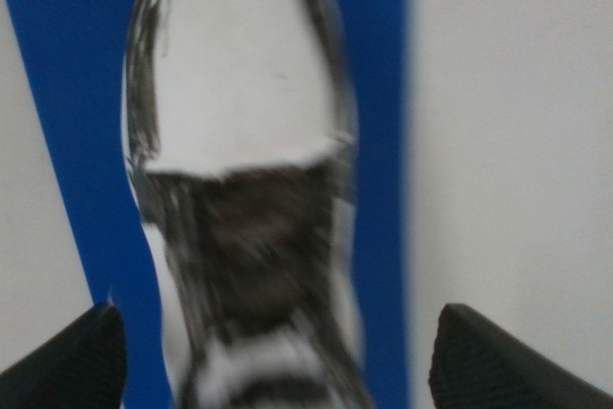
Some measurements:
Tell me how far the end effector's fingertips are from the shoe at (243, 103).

I estimate 5.7 cm.

